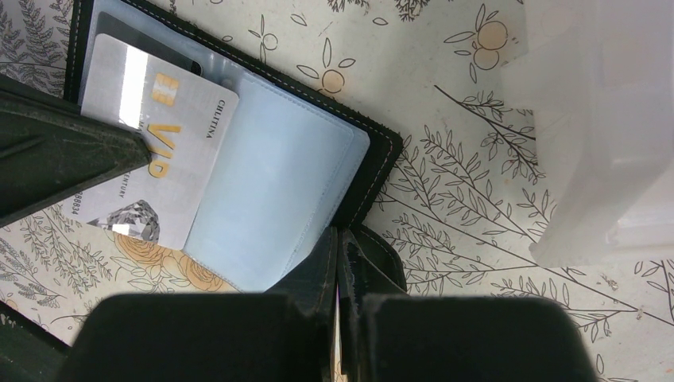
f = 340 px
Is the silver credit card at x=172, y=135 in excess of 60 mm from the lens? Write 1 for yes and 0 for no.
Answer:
1
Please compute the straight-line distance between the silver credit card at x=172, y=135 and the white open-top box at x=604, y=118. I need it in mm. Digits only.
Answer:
147
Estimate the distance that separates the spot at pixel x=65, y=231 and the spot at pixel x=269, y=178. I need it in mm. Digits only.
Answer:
147
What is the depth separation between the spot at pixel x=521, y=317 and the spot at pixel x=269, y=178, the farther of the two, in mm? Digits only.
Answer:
115
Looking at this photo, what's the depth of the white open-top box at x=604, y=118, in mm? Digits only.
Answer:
52
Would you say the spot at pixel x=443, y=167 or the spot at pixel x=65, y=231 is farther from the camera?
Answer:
spot at pixel x=65, y=231
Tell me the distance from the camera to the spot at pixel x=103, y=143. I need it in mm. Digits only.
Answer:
135
